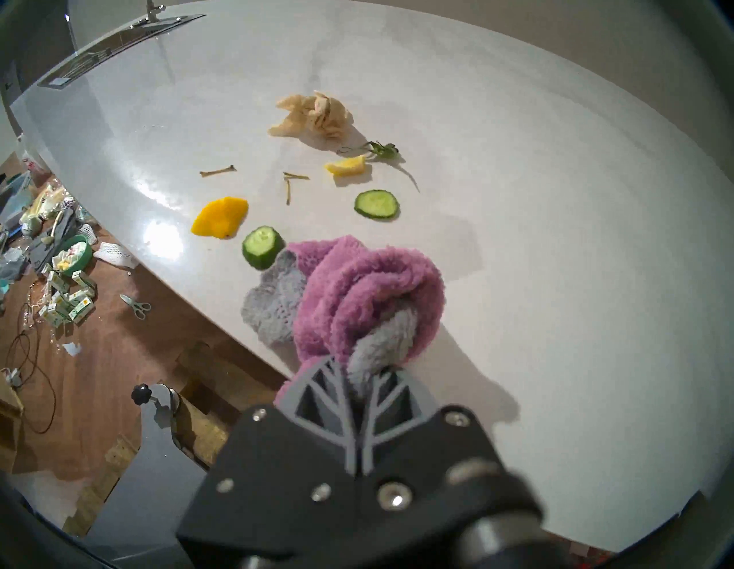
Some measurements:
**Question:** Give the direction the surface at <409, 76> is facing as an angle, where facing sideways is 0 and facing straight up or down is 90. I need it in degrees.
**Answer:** 90

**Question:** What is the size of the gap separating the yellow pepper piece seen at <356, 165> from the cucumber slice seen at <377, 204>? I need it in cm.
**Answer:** 2.4

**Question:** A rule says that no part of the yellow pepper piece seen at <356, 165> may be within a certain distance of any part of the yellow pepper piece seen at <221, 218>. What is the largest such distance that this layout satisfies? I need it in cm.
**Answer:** 6.5

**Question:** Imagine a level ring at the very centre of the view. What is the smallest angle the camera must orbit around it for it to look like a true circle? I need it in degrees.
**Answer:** 31

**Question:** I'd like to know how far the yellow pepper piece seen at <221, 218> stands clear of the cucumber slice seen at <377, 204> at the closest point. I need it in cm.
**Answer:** 7.5

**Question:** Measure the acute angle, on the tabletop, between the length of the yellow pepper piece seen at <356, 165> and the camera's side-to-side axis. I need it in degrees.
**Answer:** 17

